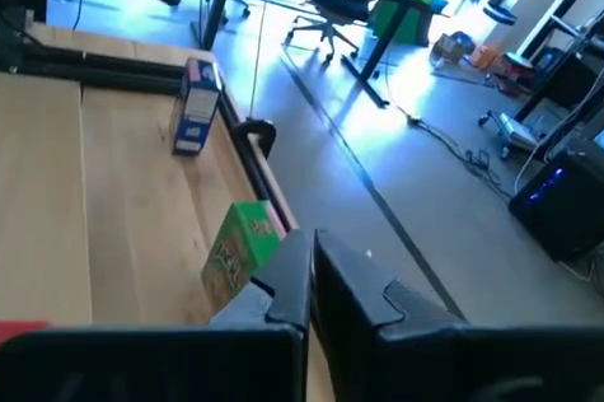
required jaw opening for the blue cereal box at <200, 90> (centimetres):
5.9
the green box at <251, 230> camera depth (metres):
0.378
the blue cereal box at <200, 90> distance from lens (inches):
21.9
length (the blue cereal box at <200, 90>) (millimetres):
141
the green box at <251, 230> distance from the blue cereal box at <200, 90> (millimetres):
254
